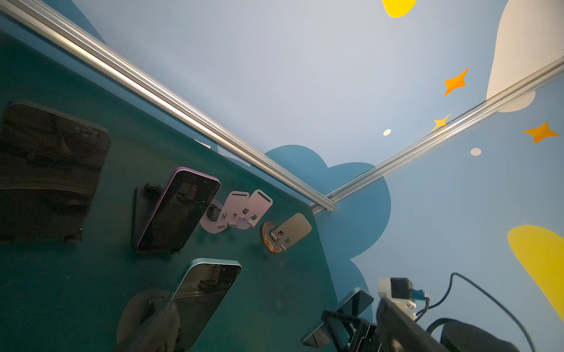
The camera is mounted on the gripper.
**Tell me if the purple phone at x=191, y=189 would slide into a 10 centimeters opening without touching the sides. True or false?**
true

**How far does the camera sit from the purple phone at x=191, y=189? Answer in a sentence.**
The range from the camera to the purple phone at x=191, y=189 is 27.9 centimeters.

